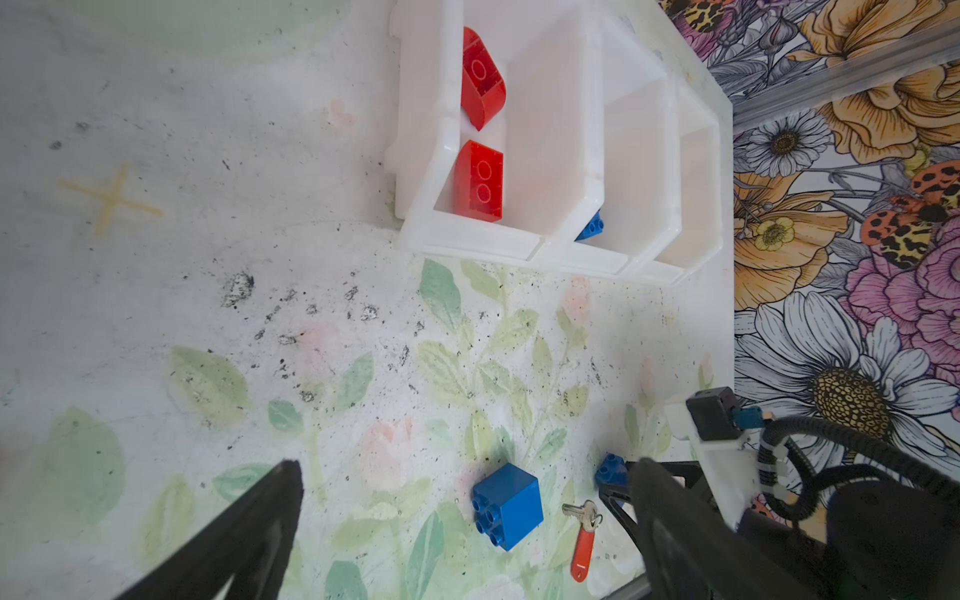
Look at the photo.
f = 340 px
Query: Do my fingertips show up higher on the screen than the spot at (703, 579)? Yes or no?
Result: yes
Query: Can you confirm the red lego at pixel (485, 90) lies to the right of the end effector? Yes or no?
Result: yes
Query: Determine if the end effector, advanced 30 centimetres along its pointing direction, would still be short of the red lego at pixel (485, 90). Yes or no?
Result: no
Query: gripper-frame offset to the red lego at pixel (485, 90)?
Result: 1.2 centimetres to the right / 9.9 centimetres up / 22.2 centimetres forward
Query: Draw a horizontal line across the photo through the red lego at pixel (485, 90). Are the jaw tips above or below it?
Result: below
